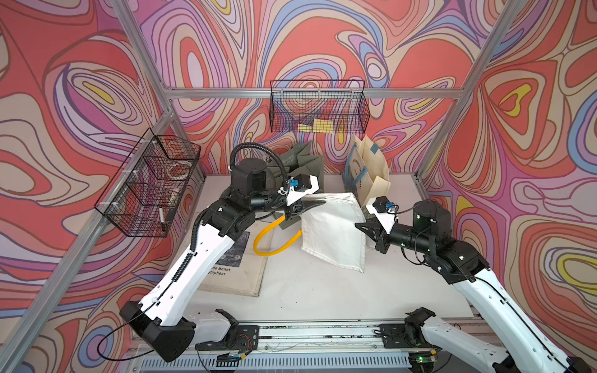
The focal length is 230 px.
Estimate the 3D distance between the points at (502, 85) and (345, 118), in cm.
54.4
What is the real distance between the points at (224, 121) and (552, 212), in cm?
116.0
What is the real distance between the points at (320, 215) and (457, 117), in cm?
77.4
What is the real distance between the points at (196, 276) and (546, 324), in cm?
91.2
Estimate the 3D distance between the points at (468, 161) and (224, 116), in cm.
103.1
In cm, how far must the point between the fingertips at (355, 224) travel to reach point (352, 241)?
6.2
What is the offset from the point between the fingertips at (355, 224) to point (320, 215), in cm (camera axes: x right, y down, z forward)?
-9.5, -2.1, 5.6
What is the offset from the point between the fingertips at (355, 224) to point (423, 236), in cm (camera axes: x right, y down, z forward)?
11.4, 0.6, -15.1
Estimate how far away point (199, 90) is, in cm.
90.9
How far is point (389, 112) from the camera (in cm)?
100.4
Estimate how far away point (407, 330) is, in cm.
67.4
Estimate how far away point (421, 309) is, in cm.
69.0
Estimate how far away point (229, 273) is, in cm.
86.6
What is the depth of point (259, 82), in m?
0.913
